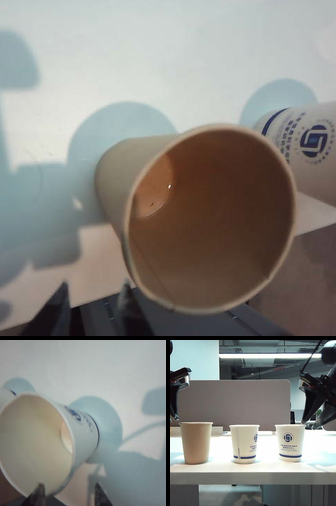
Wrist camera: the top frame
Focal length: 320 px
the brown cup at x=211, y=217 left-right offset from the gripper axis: Right by 5.7 centimetres.
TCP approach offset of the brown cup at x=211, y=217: 7.9 centimetres.
